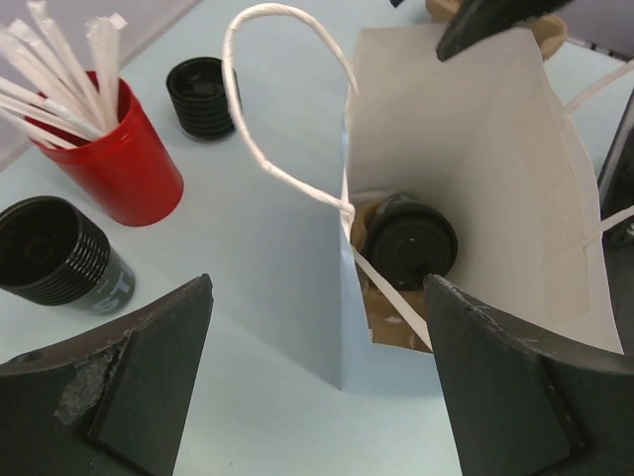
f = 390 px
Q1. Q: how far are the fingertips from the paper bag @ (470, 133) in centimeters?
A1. Roughly 26.2 centimeters

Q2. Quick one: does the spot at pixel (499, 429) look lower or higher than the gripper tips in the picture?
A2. Lower

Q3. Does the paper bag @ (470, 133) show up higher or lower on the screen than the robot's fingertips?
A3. Higher

